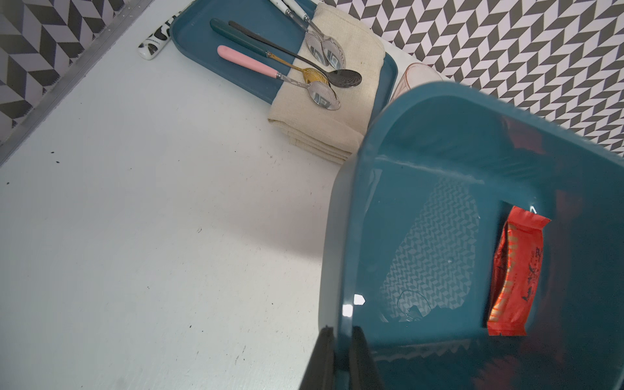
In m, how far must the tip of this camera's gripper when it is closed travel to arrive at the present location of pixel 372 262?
0.082

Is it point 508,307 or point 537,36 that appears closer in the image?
point 508,307

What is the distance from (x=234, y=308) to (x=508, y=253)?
0.282 metres

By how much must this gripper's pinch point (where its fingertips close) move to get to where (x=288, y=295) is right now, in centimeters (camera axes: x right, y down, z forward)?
(-4.1, 6.0, 17.6)

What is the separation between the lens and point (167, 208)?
0.862 feet

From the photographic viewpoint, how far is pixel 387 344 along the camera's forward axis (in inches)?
6.58

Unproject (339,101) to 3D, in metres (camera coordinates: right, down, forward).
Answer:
(0.030, -0.155, 0.365)

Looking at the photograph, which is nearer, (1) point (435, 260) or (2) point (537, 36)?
(1) point (435, 260)

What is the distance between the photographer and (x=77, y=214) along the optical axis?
0.237 meters

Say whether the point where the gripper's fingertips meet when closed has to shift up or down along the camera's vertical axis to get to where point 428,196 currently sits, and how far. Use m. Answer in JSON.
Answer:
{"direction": "up", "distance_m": 0.054}

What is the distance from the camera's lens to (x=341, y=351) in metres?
0.078

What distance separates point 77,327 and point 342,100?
41.8cm

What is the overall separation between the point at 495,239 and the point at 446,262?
5.8cm

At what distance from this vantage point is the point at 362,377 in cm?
6.3

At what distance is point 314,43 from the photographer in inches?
14.82

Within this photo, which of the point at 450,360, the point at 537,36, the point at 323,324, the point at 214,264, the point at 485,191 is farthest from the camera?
the point at 537,36

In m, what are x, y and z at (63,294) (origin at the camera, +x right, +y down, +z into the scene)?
(-0.256, 0.087, 0.216)

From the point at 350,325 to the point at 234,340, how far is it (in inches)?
8.66

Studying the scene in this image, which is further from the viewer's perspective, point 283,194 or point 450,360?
point 283,194

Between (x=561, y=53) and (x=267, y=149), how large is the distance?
0.599m

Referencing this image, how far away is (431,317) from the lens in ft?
0.586

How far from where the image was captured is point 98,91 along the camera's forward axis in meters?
0.279

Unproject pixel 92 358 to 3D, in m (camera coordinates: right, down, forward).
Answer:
(-0.220, 0.142, 0.209)

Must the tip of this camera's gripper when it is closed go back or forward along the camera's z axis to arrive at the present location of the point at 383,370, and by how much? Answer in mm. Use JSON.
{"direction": "forward", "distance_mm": 56}

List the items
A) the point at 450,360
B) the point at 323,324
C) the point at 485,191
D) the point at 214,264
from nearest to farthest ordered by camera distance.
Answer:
the point at 323,324, the point at 450,360, the point at 485,191, the point at 214,264

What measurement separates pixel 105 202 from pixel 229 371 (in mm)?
224

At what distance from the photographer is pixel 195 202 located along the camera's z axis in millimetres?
273
